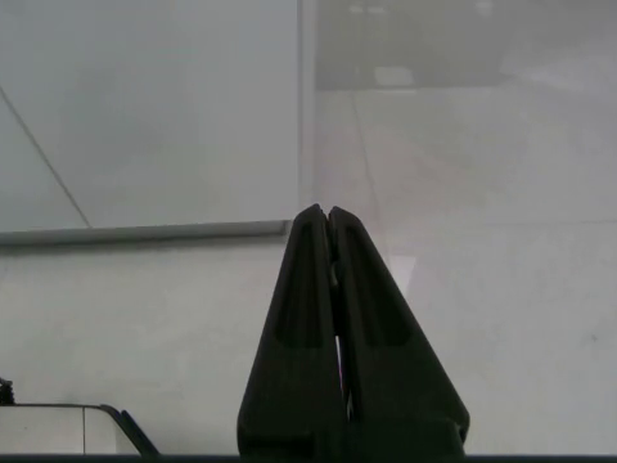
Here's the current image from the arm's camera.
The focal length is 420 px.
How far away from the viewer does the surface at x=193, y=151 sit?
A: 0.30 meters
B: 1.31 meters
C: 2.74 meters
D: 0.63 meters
D
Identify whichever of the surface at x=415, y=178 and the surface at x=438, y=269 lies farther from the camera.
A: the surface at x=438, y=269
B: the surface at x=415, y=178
B
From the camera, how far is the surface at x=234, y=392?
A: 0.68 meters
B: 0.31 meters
A
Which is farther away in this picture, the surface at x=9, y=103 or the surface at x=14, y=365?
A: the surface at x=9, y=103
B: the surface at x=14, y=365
B
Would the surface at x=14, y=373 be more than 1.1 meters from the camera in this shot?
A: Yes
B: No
B
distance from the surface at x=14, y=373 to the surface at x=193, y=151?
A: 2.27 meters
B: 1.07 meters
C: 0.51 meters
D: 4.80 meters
C
